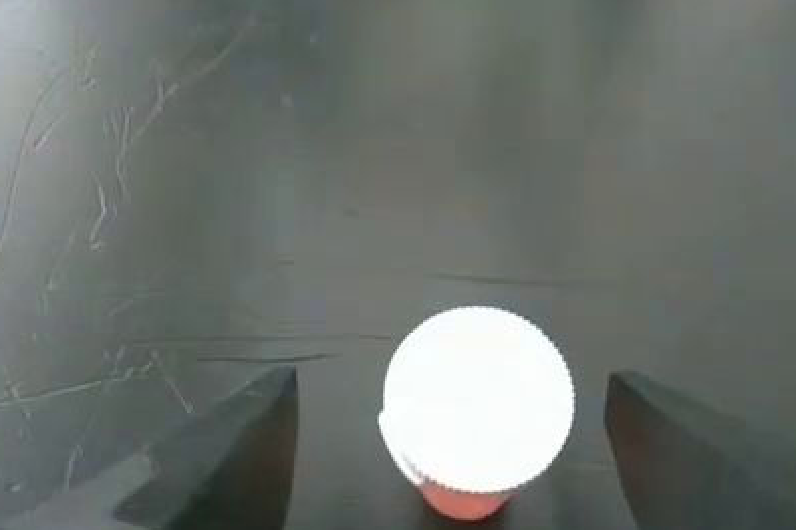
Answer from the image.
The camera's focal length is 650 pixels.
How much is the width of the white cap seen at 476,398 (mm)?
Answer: 28 millimetres, roughly.
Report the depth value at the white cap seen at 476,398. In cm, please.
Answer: Maybe 9.2 centimetres.
